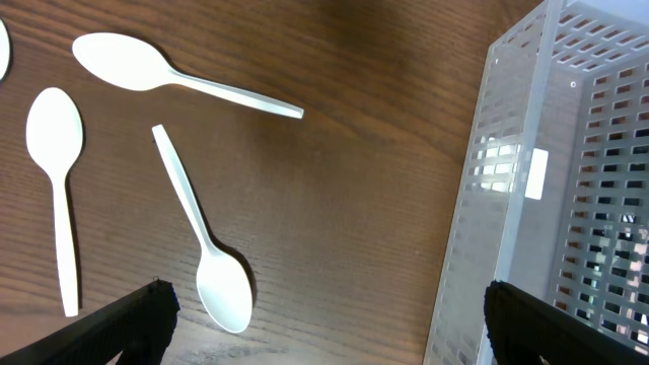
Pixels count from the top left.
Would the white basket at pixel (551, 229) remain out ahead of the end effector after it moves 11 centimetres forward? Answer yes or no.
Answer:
yes
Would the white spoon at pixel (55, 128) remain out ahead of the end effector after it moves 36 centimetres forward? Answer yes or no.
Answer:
no
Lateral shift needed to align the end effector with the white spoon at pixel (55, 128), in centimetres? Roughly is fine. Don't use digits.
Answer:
twenty centimetres to the left
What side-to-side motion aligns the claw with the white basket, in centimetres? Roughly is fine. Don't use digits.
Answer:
twenty-one centimetres to the right
